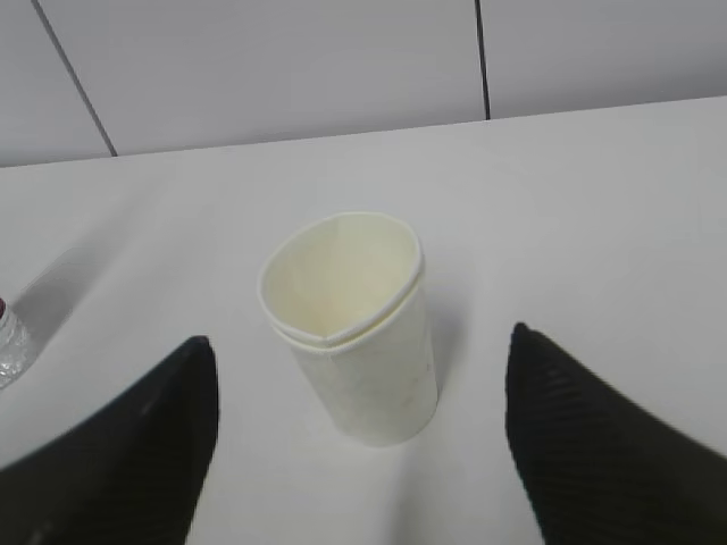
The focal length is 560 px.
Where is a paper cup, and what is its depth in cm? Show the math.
Position in the image: (342, 294)
Endpoints: (335, 215), (357, 438)
Apparent size = sqrt((357 - 335)**2 + (438 - 215)**2) = 224 px
True size ~ 10.1 cm
Depth = focal length * true size / apparent size = 560 * 10.1 / 224 = 25.2 cm
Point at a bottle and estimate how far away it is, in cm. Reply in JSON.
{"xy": [16, 346], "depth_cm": 35.2}
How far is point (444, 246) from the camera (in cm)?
36.1
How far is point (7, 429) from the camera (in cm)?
32.2
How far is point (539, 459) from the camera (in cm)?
10.3
